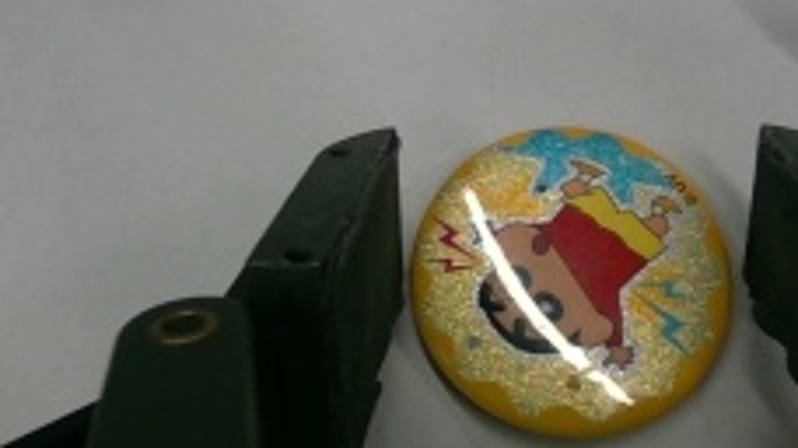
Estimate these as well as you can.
Q: Does the round yellow badge located at (568,253) measure wider than 9.2 centimetres across? Yes or no?
A: no
Q: What's the distance from my viewpoint to the round yellow badge located at (568,253)? Measure in centimetres.
A: about 10.3 centimetres
